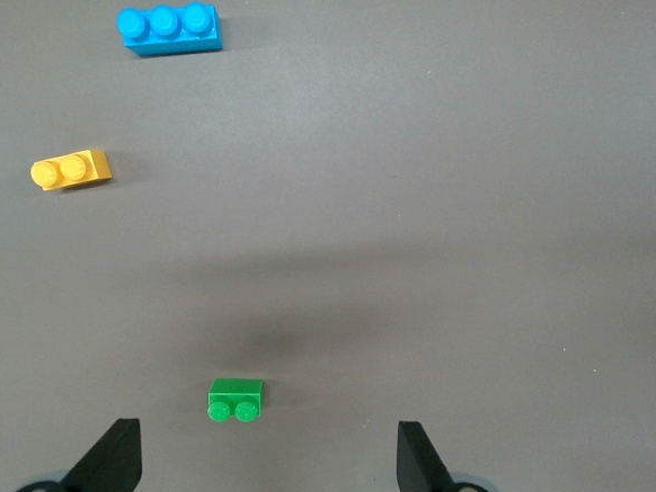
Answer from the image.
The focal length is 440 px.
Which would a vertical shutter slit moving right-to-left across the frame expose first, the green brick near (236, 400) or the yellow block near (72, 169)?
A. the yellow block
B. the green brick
B
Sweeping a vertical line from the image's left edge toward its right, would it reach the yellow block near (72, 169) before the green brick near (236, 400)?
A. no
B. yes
B
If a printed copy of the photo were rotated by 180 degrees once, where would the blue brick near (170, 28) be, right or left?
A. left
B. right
B
